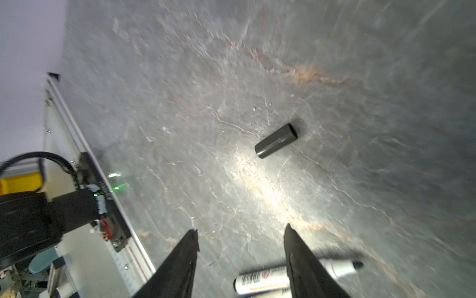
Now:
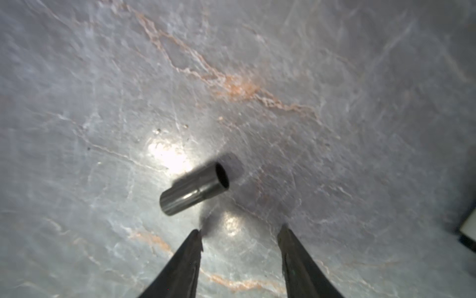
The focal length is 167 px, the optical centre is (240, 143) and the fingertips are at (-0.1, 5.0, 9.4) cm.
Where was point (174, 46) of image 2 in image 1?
[266, 58]
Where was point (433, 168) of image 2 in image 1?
out of view
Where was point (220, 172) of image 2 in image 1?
[292, 128]
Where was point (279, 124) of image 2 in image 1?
[334, 94]
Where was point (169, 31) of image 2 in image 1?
[263, 51]
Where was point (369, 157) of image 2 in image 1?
[421, 110]
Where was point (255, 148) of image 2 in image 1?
[316, 113]
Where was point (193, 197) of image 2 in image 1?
[275, 145]
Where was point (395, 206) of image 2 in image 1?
[462, 155]
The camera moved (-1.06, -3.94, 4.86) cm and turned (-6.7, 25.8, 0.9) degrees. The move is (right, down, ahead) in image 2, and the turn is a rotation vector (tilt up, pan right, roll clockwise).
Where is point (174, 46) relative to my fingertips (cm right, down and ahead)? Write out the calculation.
Same point in image 1: (266, 58)
Lens distortion: small, but non-square pixels can throw off triangulation
Estimated depth ≈ 7.6 cm
Right of the camera ≈ -3.0 cm
Down from the camera ≈ -4.1 cm
From the fingertips = (right, down, depth) - fingertips = (-3.0, -4.1, 7.6) - (-0.1, 5.0, 9.4) = (-2.9, -9.1, -1.8) cm
Between the fingers? no
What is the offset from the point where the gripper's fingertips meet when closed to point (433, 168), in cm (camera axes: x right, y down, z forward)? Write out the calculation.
Same point in image 1: out of view, so can't triangulate
Estimated depth ≈ 8.1 cm
Right of the camera = (x - centre x) × depth / focal length = (433 - 240) × 8.1 / 167 = 9.4 cm
Down from the camera = (y - centre y) × depth / focal length = (168 - 143) × 8.1 / 167 = 1.2 cm
From the fingertips = (right, down, depth) - fingertips = (9.4, 1.2, 8.1) - (-0.1, 5.0, 9.4) = (9.5, -3.8, -1.3) cm
Between the fingers? no
